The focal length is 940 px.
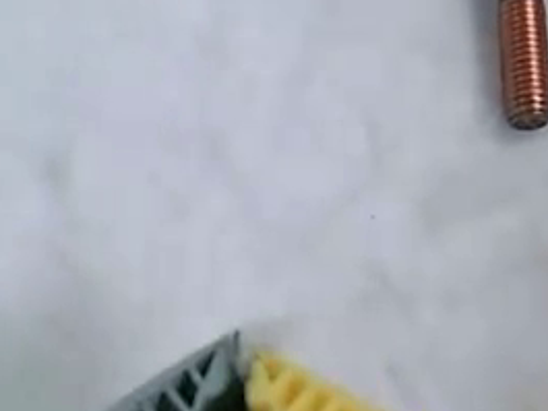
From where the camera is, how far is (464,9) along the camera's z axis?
0.187 m

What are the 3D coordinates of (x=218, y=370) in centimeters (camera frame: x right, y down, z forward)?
(-0.7, 2.2, 12.5)

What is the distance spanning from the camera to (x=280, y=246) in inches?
6.64

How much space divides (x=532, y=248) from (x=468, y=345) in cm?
2.2

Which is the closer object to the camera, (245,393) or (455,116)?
(245,393)

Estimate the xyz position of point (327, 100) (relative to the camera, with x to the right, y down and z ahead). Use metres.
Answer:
(0.010, -0.020, 0.179)

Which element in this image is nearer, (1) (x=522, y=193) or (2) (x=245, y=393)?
(2) (x=245, y=393)

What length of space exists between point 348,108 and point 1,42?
6.8cm

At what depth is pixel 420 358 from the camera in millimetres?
162

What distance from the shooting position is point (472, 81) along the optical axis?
0.181m

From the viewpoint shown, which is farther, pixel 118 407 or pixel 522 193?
pixel 522 193

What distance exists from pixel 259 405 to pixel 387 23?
0.311ft

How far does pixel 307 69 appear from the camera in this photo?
181 mm

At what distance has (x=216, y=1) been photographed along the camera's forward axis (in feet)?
0.611

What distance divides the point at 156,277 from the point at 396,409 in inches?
1.88

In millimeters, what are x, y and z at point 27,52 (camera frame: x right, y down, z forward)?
(-47, -29, 181)

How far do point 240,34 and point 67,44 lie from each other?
3.4 centimetres

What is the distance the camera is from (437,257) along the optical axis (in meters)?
0.168

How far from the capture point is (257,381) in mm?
123

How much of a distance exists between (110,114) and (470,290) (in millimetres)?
74

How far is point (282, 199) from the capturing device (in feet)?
0.564
